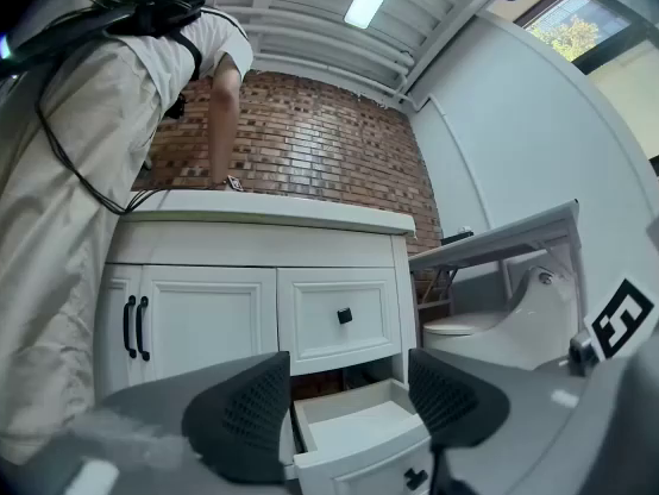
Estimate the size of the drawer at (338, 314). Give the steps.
Actual span ≈ 21.5 cm
Endpoints: (338, 270), (340, 367)
Span in the image = sqrt((340 - 338)^2 + (367 - 270)^2) = 97 px
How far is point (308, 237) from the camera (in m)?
0.391
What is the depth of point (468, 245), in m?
0.539
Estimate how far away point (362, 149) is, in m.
1.096
